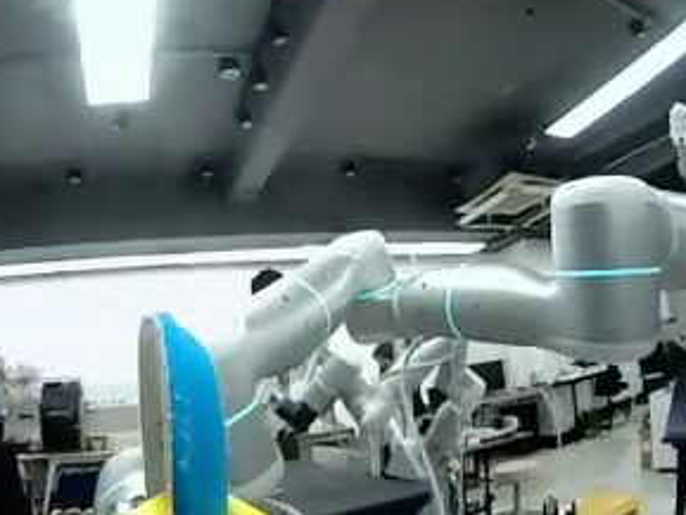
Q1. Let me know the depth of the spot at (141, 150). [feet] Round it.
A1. It's about 14 ft away.

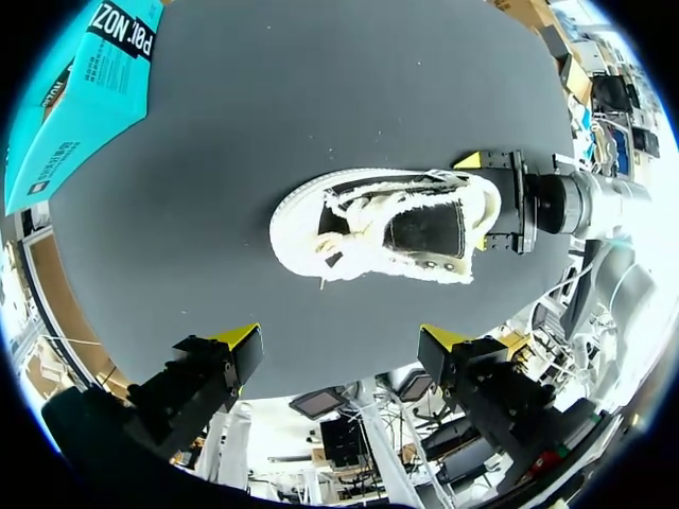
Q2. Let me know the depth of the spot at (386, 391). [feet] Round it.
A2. It's about 4 ft away.

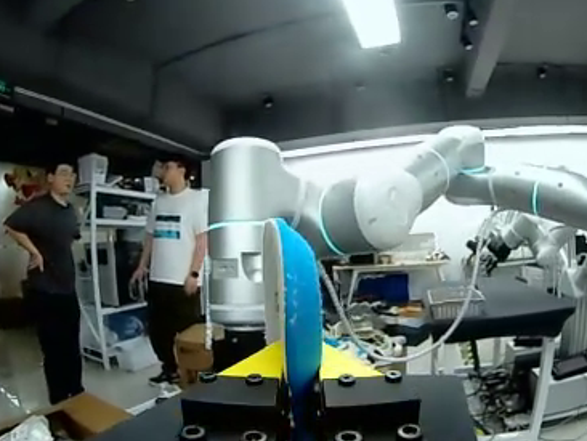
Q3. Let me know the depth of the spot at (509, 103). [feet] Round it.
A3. It's about 13 ft away.

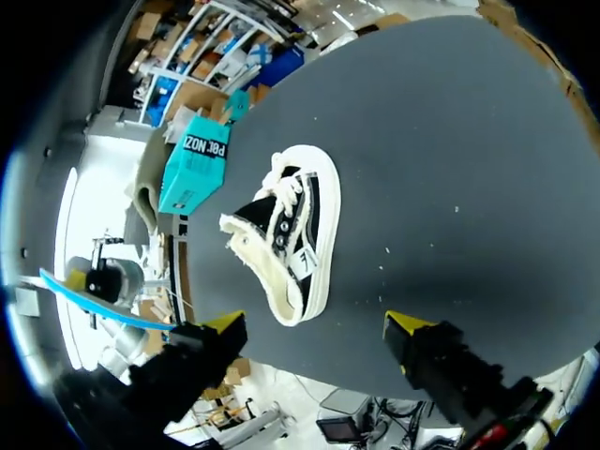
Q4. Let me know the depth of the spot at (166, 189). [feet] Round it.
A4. It's about 2 ft away.

